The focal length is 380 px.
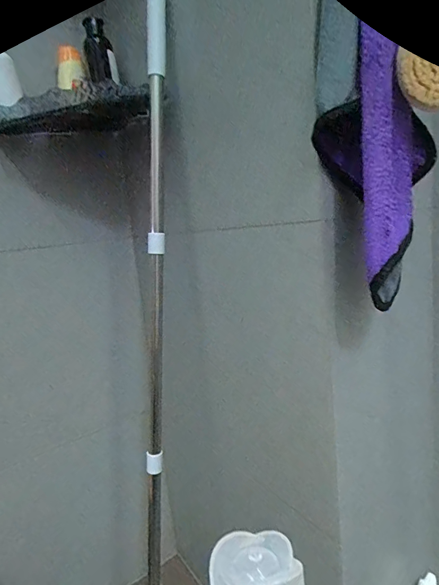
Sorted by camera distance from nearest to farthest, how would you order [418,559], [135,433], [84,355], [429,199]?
[429,199] → [418,559] → [84,355] → [135,433]

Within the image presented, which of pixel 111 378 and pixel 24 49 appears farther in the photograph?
pixel 111 378

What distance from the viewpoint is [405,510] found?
1.935ft

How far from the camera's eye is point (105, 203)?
0.725 meters

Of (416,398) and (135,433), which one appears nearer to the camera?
(416,398)

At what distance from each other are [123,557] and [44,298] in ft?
2.092

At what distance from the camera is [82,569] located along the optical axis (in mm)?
846

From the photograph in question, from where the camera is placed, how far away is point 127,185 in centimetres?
70.6

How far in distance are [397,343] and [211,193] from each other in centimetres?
35.5

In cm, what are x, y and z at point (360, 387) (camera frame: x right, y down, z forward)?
(18.0, 12.2, 48.2)

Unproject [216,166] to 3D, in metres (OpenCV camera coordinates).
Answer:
(-0.005, -0.197, 0.587)

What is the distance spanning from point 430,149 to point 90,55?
22.26 inches

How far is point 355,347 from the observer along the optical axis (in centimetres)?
44.9

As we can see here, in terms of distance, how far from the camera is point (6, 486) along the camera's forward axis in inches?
29.47

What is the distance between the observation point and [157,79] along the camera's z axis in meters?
0.552

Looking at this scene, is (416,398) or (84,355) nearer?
(416,398)

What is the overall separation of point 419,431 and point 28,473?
742 millimetres

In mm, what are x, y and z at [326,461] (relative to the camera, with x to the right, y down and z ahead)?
(131, 207, 461)

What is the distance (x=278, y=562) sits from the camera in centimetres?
18.4

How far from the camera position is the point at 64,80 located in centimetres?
68.2

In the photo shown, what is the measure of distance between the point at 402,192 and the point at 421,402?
13.93 inches

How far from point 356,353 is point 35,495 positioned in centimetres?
73.8

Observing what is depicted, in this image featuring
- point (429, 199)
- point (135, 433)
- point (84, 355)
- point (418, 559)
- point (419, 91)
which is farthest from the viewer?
point (135, 433)
